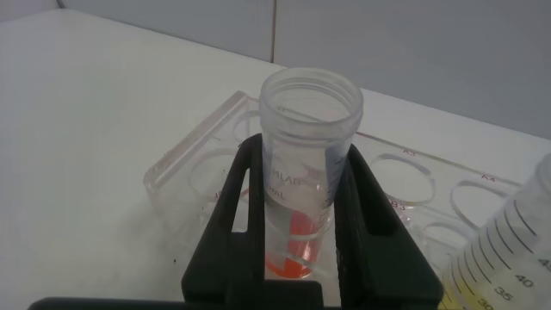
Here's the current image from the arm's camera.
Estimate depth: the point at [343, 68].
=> Maybe 31.7cm.
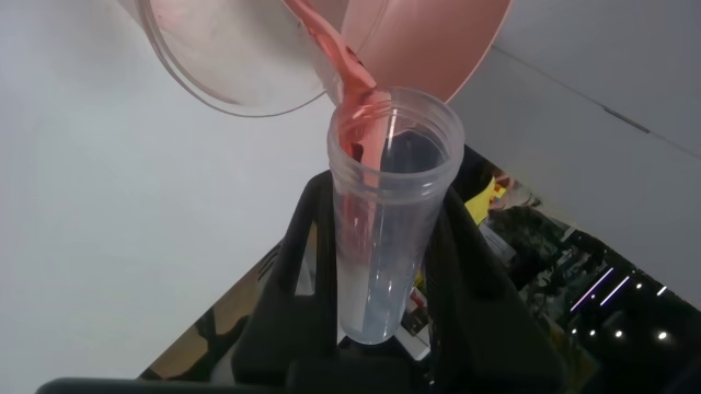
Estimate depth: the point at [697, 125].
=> Maybe 28.7cm.
